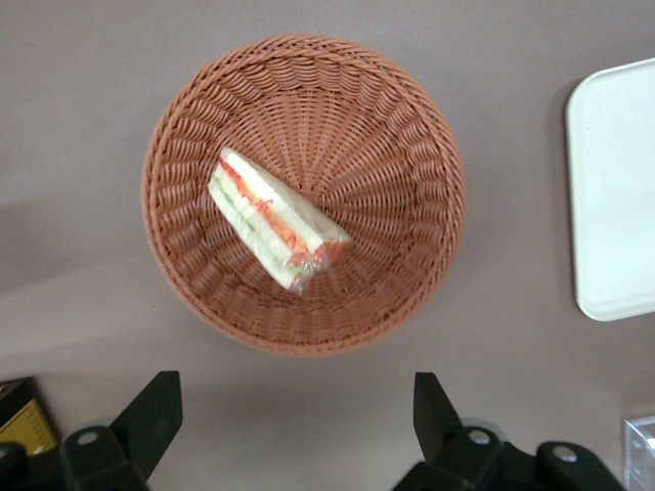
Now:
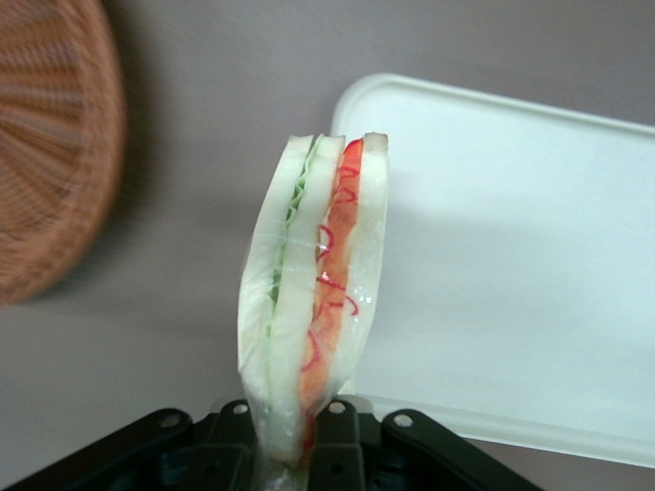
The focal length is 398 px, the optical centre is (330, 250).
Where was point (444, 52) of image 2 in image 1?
[625, 36]
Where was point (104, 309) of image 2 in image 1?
[430, 307]
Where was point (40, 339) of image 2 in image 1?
[389, 346]
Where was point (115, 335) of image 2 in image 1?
[440, 322]
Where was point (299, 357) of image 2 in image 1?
out of view
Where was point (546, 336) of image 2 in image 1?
out of view
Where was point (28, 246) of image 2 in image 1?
[391, 279]
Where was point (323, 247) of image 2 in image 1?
out of view
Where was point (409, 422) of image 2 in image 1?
on the gripper
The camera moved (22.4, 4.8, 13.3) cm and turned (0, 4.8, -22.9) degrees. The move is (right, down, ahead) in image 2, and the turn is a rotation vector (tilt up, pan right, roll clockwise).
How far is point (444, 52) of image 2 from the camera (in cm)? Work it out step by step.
Match in image 1: (625, 36)
Lens distortion: small
With the camera's turn undone = (625, 36) rotated by (0, -4.8, 22.9) degrees = (632, 166)
Disparity in x = 632 - 444 = 188 px
Pixels from centre = 632 - 330 = 302 px
Depth = (focal length * move right - pixels from centre * move ahead) / disparity = (398 * 22.4 - 302 * 13.3) / 188 = (8915.2 - 4016.6) / 188 = 4898.6 / 188 = 26.1 cm
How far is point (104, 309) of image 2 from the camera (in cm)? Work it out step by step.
Match in image 1: (430, 307)
Lens distortion: small
With the camera's turn undone = (430, 307) rotated by (0, -4.8, 22.9) degrees = (367, 334)
Disparity in x = 367 - 104 = 263 px
Pixels from centre = 367 - 330 = 37 px
Depth = (focal length * move right - pixels from centre * move ahead) / disparity = (398 * 22.4 - 37 * 13.3) / 263 = (8915.2 - 492.1) / 263 = 8423.1 / 263 = 32.0 cm
